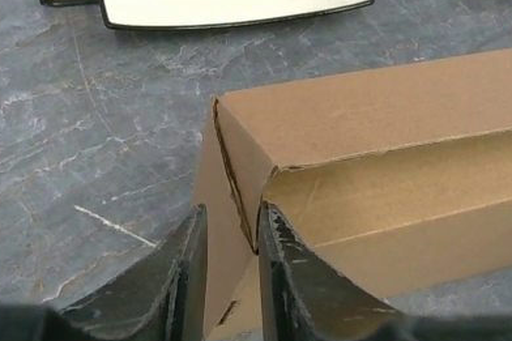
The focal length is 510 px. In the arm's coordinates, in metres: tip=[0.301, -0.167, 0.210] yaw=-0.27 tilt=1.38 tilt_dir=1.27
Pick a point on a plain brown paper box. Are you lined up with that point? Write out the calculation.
Plain brown paper box: pixel (423, 174)
Where the gripper would land if lowered vertically: (191, 331)
Gap right in the image ≈ 0.087 m
Gap up in the image ≈ 0.041 m
Image right, in the arm's axes = (cos(yaw), sin(yaw)) = (cos(-0.27), sin(-0.27)) = (0.964, -0.267)
Image up, in the arm's axes = (-sin(yaw), cos(yaw)) = (0.267, 0.964)
Move = gap right × image right + gap up × image up = 0.087 × (0.964, -0.267) + 0.041 × (0.267, 0.964) = (0.095, 0.016) m
New position = tip + move = (0.301, -0.167) + (0.095, 0.016) = (0.396, -0.151) m
Distance to move = √(0.095² + 0.016²) = 0.096 m
Lined up (within 0.02 m)? 0.096 ≥ 0.02, so no
